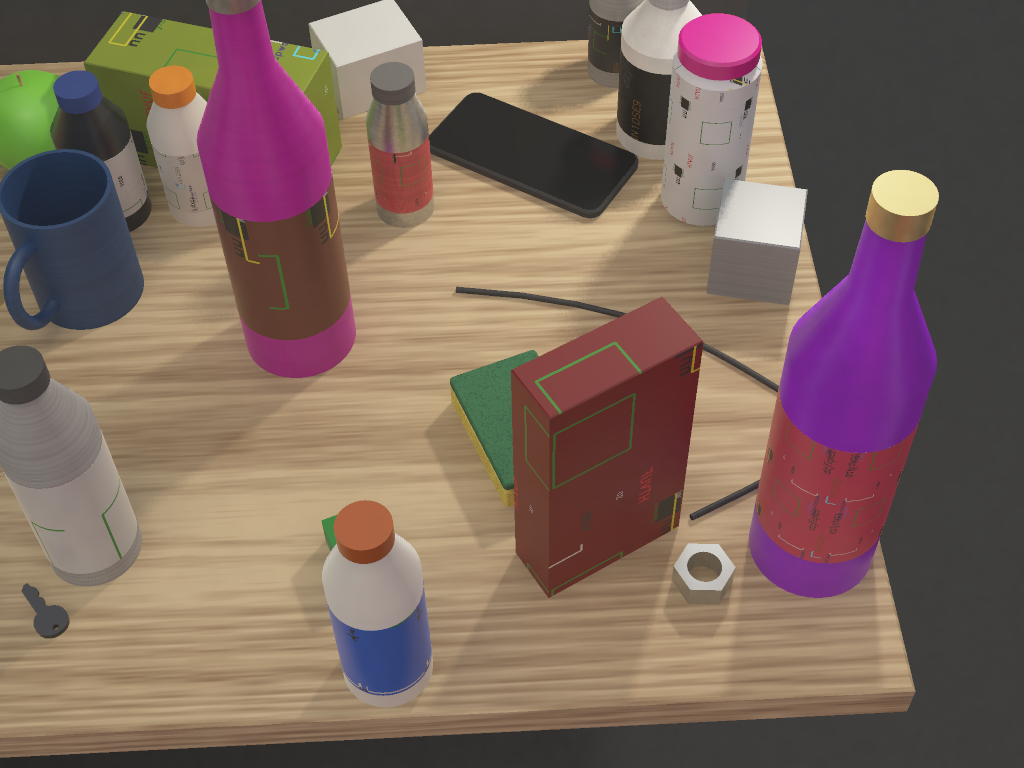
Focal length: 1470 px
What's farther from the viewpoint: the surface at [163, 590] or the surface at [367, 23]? the surface at [367, 23]
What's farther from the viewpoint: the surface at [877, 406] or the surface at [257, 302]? the surface at [257, 302]
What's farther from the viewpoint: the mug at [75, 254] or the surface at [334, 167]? the surface at [334, 167]
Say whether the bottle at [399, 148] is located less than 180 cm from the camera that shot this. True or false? true
